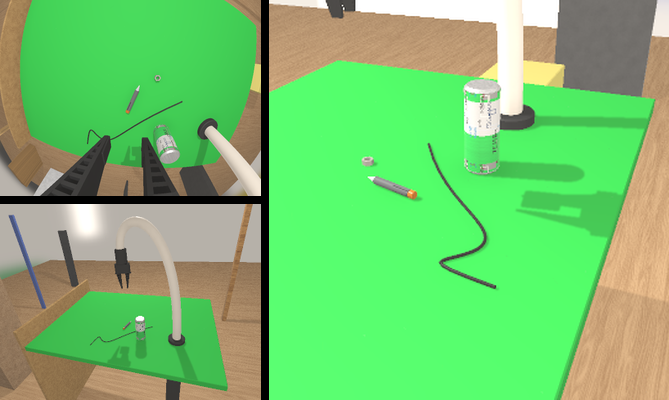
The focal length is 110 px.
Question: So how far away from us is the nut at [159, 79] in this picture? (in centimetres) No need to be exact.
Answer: 31 centimeters

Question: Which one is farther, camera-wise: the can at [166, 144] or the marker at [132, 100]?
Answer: the marker

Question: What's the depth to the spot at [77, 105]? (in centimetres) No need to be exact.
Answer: 36 centimeters

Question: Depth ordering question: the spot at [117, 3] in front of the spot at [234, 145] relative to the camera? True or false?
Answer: true

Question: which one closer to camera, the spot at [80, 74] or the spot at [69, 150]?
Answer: the spot at [80, 74]

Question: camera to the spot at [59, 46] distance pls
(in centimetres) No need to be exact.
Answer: 30 centimeters

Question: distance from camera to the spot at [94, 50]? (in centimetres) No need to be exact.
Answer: 30 centimeters

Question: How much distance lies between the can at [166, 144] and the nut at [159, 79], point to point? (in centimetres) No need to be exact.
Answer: 18 centimeters

